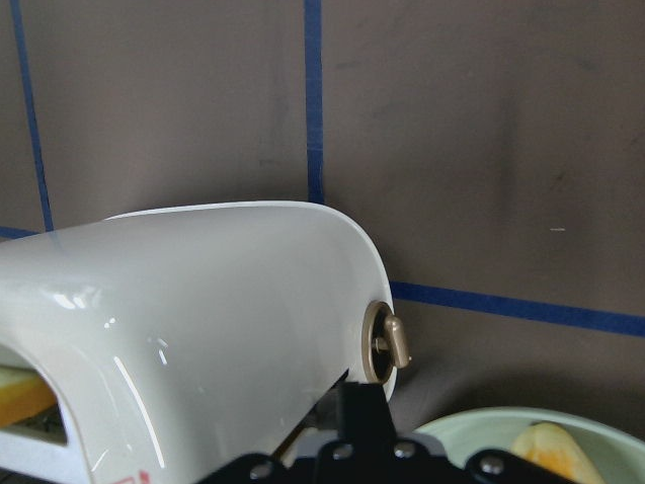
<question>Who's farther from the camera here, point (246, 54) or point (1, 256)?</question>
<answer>Point (246, 54).</answer>
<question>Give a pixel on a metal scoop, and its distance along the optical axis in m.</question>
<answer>No metal scoop in view.</answer>
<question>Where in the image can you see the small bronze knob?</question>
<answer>(392, 342)</answer>
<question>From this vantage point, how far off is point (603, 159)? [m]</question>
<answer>0.203 metres.</answer>
